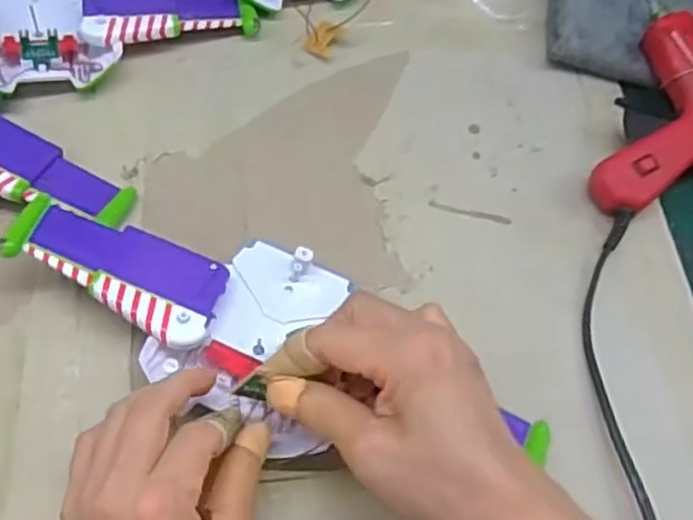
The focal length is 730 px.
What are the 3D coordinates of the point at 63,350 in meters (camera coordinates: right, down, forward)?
(-0.155, 0.049, 0.379)

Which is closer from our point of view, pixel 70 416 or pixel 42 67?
pixel 70 416

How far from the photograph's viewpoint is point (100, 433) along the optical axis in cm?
31.4

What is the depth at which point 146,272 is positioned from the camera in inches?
14.73

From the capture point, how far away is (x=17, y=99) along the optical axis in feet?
1.516

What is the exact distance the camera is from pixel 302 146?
475mm

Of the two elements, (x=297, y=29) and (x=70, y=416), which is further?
(x=297, y=29)

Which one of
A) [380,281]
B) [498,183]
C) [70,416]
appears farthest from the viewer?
[498,183]

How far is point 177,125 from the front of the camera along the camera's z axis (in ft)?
1.556

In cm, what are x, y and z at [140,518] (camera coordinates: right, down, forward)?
(-8.2, 10.1, 27.5)

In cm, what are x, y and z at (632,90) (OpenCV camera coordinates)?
(18.8, -11.4, 53.4)

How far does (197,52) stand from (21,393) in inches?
10.48

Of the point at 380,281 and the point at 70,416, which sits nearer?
the point at 70,416

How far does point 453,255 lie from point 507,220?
42mm

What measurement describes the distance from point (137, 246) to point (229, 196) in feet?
0.271

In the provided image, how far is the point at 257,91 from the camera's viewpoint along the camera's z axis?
1.628 ft

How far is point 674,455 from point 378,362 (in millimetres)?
188

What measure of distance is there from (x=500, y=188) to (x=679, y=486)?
0.192 m

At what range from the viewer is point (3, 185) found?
410mm

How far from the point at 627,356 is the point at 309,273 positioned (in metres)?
0.179

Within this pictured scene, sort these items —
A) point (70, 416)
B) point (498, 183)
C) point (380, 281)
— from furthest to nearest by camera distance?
point (498, 183) → point (380, 281) → point (70, 416)

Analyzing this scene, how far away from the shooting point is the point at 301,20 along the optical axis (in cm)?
52.2

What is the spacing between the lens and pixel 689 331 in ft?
1.446
